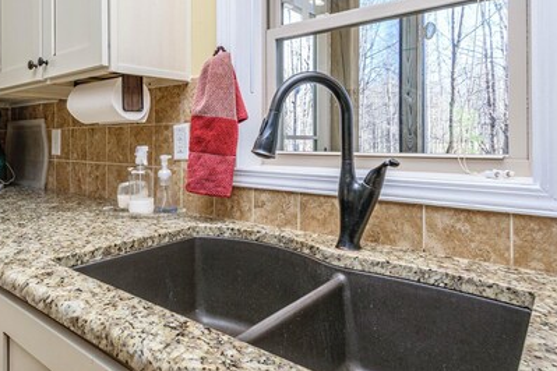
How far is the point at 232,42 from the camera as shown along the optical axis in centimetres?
121

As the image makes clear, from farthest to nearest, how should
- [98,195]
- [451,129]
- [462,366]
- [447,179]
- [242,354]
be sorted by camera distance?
1. [98,195]
2. [451,129]
3. [447,179]
4. [462,366]
5. [242,354]

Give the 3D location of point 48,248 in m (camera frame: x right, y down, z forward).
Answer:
(-0.49, 0.13, 0.82)

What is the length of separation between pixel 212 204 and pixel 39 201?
740 millimetres

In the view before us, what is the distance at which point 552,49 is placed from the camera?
30.9 inches

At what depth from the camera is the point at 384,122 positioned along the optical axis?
1.17m

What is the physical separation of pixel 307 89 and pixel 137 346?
1.00 meters

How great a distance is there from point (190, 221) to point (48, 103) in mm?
1185

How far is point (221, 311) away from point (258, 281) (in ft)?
0.45

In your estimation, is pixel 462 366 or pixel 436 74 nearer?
pixel 462 366

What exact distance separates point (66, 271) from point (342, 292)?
0.53 metres

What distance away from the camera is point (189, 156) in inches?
45.4

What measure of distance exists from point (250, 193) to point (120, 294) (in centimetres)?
61

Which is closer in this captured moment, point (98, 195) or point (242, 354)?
point (242, 354)

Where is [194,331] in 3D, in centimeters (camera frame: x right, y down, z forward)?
(-11, 18, 51)

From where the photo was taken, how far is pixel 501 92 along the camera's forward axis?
1.00 m

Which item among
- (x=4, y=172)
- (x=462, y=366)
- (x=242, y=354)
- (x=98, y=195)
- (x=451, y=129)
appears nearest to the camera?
(x=242, y=354)

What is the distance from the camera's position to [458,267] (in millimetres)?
825

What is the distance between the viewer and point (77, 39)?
3.62ft

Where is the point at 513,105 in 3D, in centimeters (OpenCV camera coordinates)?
(49, -18, 94)

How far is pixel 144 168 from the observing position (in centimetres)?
141

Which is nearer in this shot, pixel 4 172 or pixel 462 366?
pixel 462 366

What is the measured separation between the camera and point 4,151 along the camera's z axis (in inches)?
79.7
